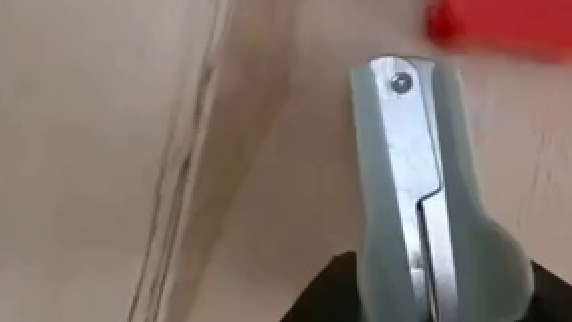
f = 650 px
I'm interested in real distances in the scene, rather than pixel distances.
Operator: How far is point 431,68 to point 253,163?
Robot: 3.8 cm.
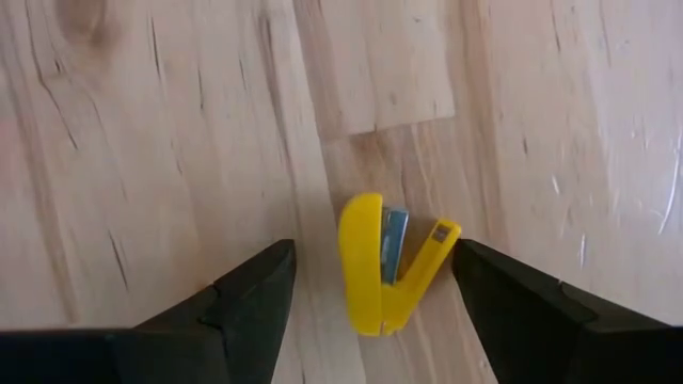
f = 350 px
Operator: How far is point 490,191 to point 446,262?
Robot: 2.6 cm.
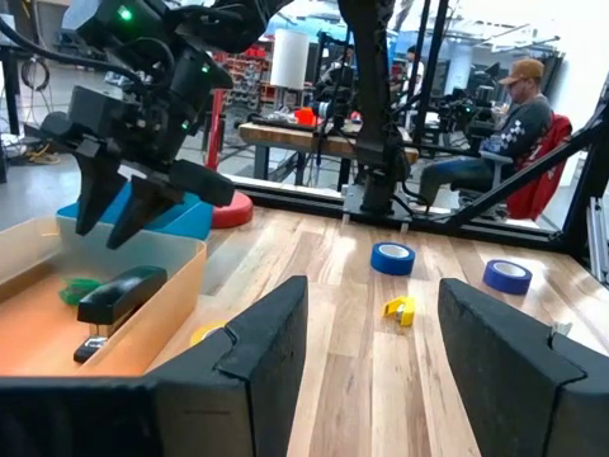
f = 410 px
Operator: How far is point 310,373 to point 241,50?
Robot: 33.5 cm.
